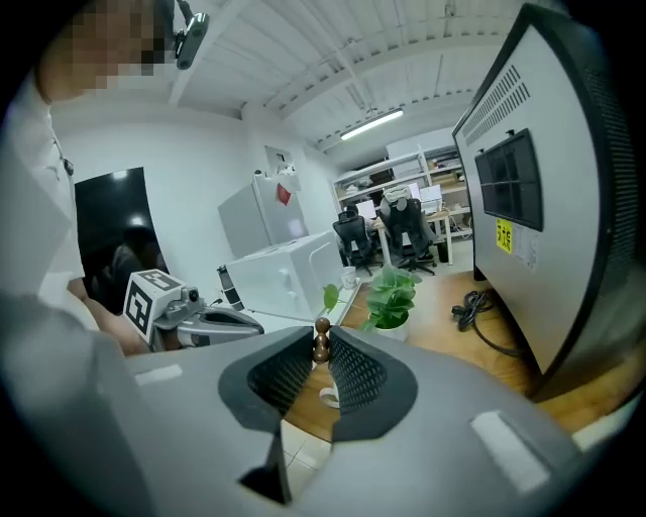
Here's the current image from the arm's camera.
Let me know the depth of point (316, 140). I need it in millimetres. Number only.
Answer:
3042
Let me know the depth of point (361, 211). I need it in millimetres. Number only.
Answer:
2774
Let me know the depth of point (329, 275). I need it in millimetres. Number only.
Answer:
592
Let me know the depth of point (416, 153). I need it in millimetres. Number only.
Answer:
2327
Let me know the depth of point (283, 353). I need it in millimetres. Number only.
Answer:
66
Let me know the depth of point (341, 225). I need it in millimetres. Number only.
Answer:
2360
